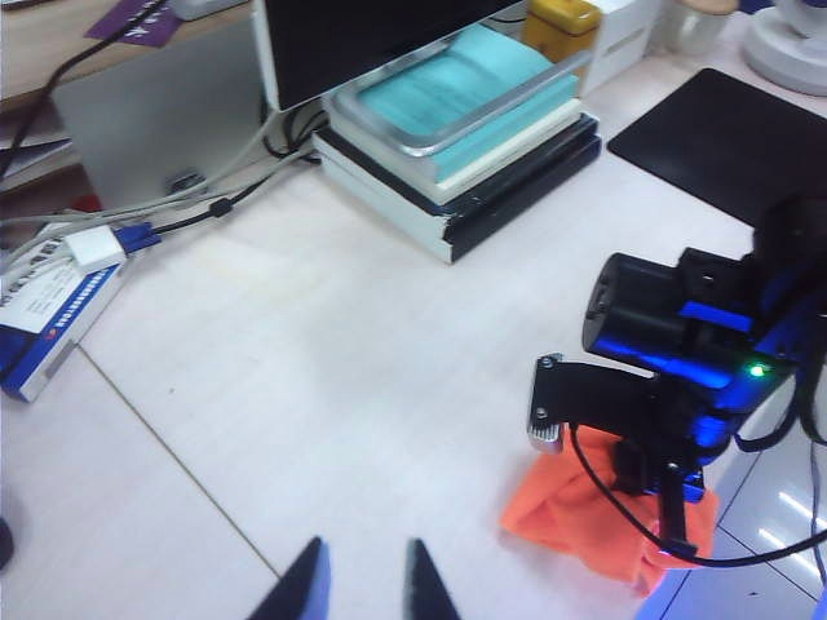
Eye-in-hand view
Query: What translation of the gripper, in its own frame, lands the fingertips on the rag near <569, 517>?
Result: Right by 4.5in; down by 10.4in; forward by 9.5in
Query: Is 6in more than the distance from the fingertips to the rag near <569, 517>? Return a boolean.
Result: False
